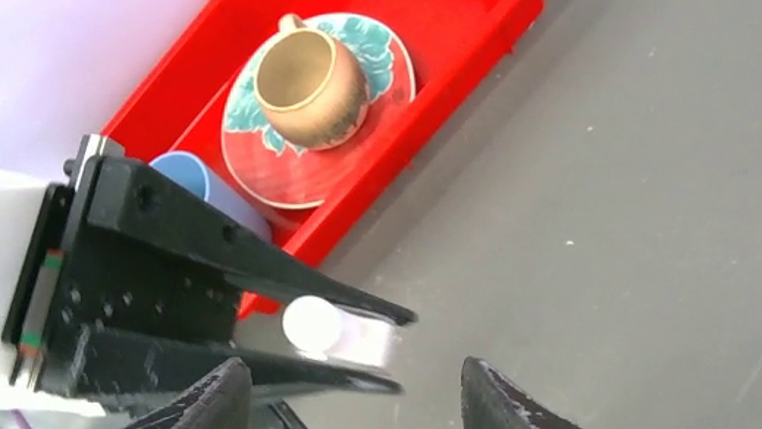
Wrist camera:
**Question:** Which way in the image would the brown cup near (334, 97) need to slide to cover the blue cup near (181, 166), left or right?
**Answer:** left

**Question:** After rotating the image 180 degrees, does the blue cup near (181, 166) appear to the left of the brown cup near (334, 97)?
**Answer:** no

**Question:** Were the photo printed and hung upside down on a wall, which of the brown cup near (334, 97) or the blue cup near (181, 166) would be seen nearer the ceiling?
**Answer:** the blue cup

